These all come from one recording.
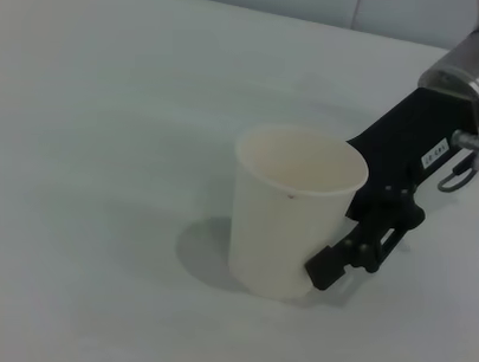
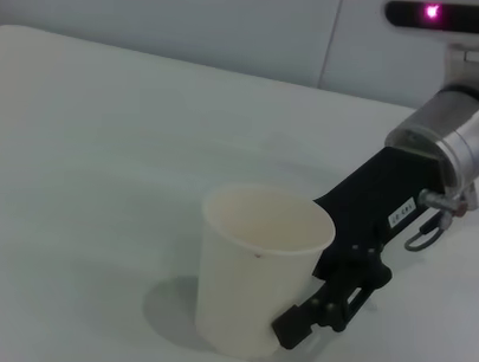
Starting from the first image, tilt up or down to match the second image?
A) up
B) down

A)

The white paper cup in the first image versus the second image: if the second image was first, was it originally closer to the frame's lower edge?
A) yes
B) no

A)

